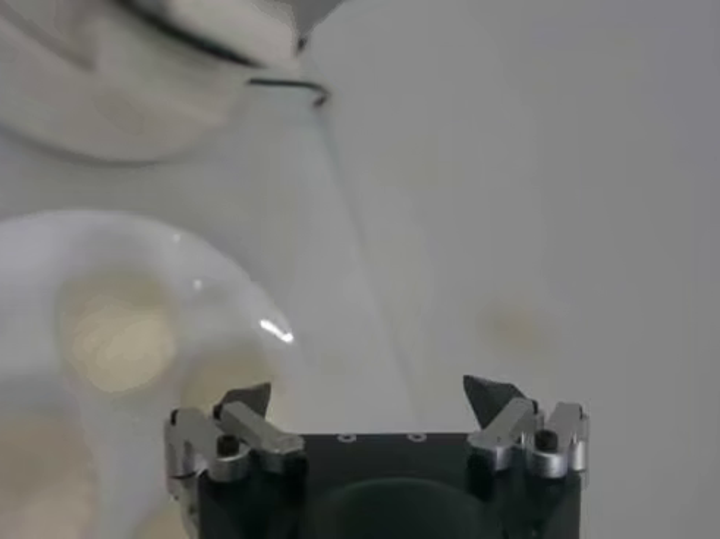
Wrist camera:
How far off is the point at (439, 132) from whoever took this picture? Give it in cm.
The camera is separated from the point at (439, 132) by 56.3 centimetres.
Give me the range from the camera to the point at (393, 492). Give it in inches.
The camera is separated from the point at (393, 492) by 5.3 inches.
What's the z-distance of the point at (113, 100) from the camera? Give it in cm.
The point at (113, 100) appears at a camera distance of 30.0 centimetres.
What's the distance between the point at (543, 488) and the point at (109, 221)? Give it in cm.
Measured point to point, the point at (543, 488) and the point at (109, 221) are 31.0 centimetres apart.
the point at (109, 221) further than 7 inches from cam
yes
